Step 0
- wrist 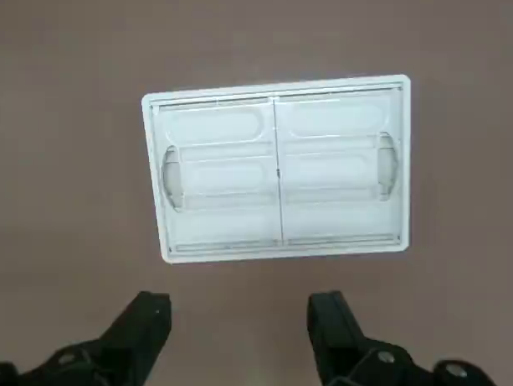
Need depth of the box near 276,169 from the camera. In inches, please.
20.8 inches

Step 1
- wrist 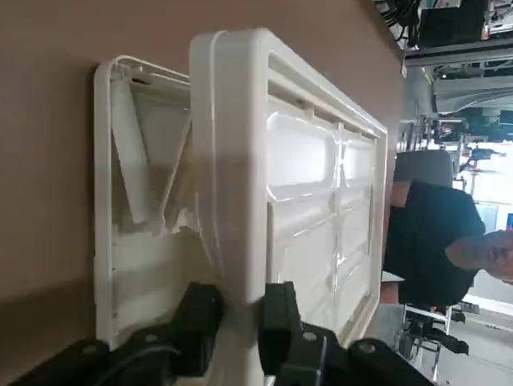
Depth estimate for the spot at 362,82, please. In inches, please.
24.3 inches

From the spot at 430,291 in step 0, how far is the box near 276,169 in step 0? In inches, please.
14.1 inches

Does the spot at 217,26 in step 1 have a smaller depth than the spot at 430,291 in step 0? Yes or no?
Yes

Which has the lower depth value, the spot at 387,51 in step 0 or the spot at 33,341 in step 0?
The spot at 387,51 in step 0

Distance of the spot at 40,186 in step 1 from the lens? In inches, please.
7.2 inches

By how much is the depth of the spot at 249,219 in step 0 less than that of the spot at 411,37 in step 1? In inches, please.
11.4 inches

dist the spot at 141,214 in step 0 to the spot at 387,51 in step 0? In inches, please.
19.6 inches

